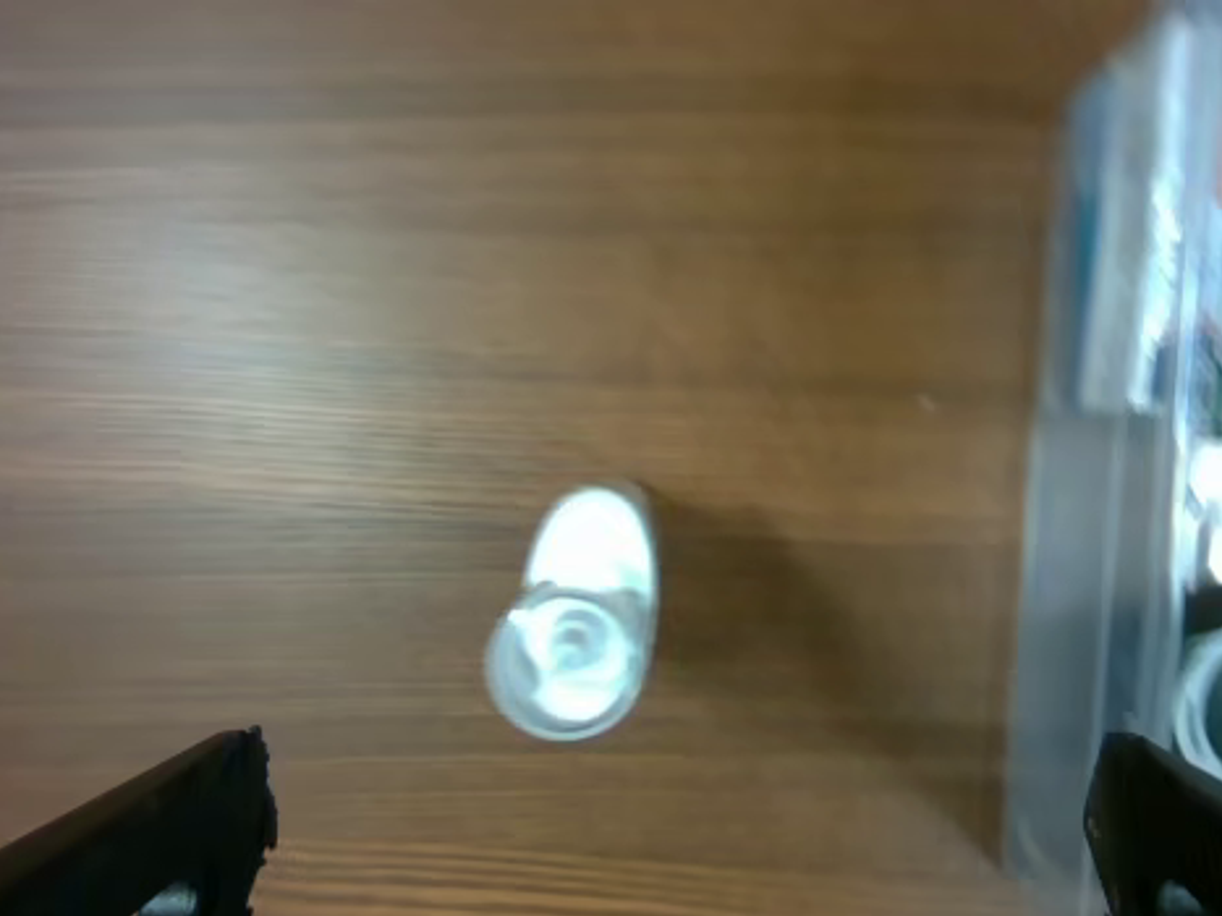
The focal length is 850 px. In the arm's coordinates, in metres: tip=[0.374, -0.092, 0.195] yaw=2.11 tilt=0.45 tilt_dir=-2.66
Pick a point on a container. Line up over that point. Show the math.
Container: pixel (1074, 553)
Spot straight below the gripper: (666, 564)
Error right in the image ~ 0.147 m
Error up in the image ~ 0.005 m
Image right, in the arm's axes = (cos(yaw), sin(yaw)) = (cos(2.11), sin(2.11)) = (-0.513, 0.858)
Image up, in the arm's axes = (-sin(yaw), cos(yaw)) = (-0.858, -0.513)
Move = error right * image right + error up * image up = 0.147 * (-0.513, 0.858) + 0.005 * (-0.858, -0.513) = (-0.080, 0.124) m
Goal = tip + move = (0.374, -0.092) + (-0.080, 0.124) = (0.294, 0.032) m
Length of the move = sqrt((-0.080)**2 + 0.124**2) = 0.148 m
Lined up before the move (within 0.02 m)? 0.148 >= 0.02, so no
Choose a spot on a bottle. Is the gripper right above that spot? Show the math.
Bottle: pixel (574, 621)
Spot straight below the gripper: (666, 564)
Error right in the image ~ -0.019 m
Error up in the image ~ 0.004 m
Image right, in the arm's axes = (cos(yaw), sin(yaw)) = (cos(2.11), sin(2.11)) = (-0.513, 0.858)
Image up, in the arm's axes = (-sin(yaw), cos(yaw)) = (-0.858, -0.513)
Move = error right * image right + error up * image up = -0.019 * (-0.513, 0.858) + 0.004 * (-0.858, -0.513) = (0.006, -0.018) m
Goal = tip + move = (0.374, -0.092) + (0.006, -0.018) = (0.380, -0.110) m
Length of the move = sqrt(0.006**2 + (-0.018)**2) = 0.019 m
Lined up (within 0.02 m)? 0.019 < 0.02, so yes
